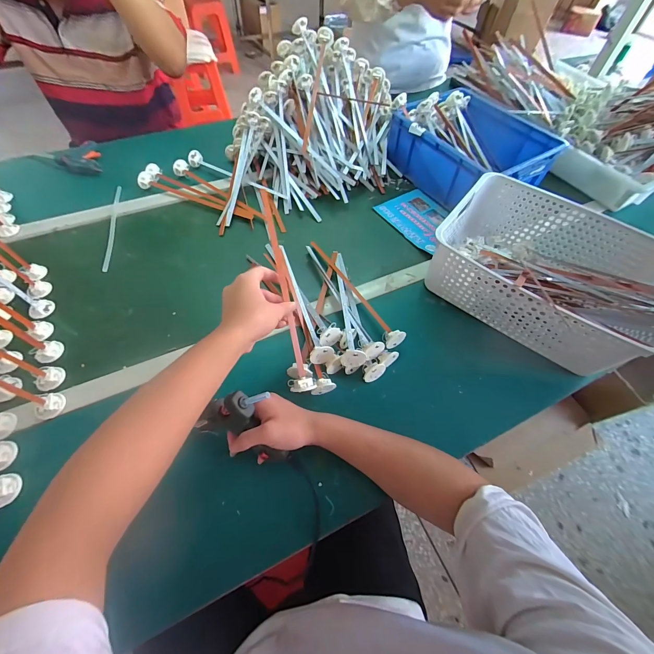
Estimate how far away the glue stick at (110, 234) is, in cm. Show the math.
Edges: (119, 186), (105, 272)
Physical size ≈ 19.1 cm
Apparent size = √((119 − 105)² + (272 − 186)²) = 87 px
Focal length ≈ 310 px
Distance = focal length × physical size / apparent size = 310 × 19.1 / 87 = 68.1 cm
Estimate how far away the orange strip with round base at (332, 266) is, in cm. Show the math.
Edges: (310, 242), (397, 346)
Physical size ≈ 25.6 cm
Apparent size = √((397 − 310)² + (346 − 242)²) = 136 px
Distance = focal length × physical size / apparent size = 310 × 25.6 / 136 = 58.4 cm
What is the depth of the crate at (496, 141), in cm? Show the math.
Edges: (398, 110), (539, 185)
Physical size ≈ 39.1 cm
Apparent size = √((539 − 398)² + (185 − 110)²) = 160 px
Distance = focal length × physical size / apparent size = 310 × 39.1 / 160 = 75.8 cm
